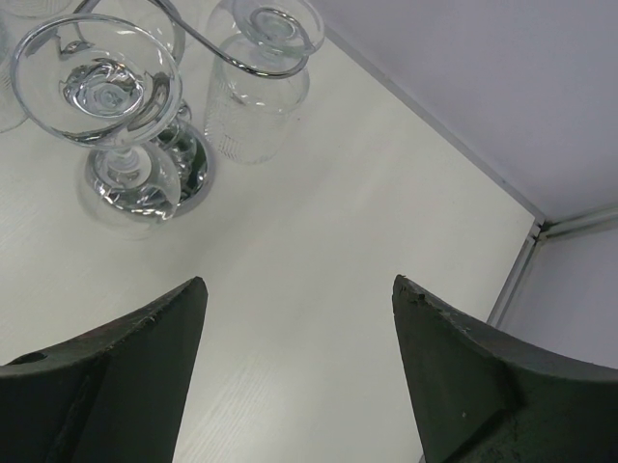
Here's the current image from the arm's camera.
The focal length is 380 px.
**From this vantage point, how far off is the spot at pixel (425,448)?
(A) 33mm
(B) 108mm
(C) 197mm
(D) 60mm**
B

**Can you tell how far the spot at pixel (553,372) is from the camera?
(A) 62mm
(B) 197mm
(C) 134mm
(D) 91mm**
A

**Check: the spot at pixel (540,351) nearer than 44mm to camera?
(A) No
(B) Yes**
A

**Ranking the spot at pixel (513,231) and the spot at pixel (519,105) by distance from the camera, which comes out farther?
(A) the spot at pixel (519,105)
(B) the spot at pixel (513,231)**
B

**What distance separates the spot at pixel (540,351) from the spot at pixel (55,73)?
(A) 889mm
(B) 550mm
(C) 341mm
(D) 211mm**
D

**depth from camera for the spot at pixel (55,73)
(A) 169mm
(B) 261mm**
A

